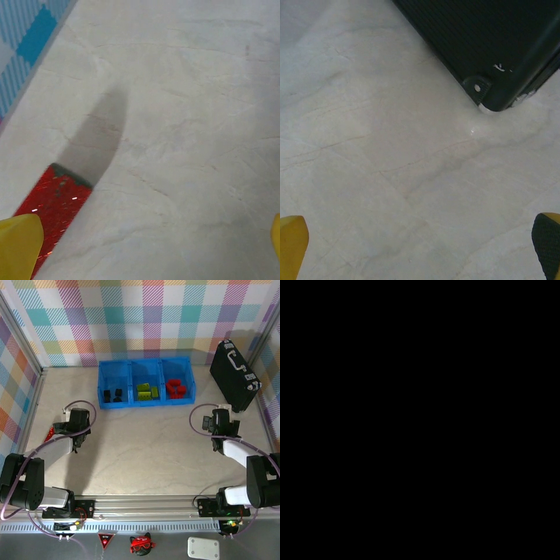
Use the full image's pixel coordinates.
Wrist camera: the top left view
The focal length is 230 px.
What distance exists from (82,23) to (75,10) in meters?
0.032

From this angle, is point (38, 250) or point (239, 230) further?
point (239, 230)

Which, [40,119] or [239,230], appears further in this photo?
[40,119]

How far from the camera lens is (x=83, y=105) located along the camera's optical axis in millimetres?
231

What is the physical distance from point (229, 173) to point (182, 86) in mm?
86

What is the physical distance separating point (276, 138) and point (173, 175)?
3.13 inches

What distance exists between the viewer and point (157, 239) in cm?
16.1

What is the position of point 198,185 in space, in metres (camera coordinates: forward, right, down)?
(0.165, 0.043, 0.033)

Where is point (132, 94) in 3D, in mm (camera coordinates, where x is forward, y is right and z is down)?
(216, -7, -43)

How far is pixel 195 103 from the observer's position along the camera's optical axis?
0.623ft

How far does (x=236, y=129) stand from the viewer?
6.68 inches

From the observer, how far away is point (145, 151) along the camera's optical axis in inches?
7.45

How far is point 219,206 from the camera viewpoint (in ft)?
0.508

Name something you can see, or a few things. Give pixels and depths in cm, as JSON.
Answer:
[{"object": "red glittery cylinder", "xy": [57, 205], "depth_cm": 16.7}]

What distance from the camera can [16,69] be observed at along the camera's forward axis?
12.82 inches

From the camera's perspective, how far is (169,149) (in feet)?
0.600

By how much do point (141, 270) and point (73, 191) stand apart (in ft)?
0.240

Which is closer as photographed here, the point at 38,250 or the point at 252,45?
the point at 38,250
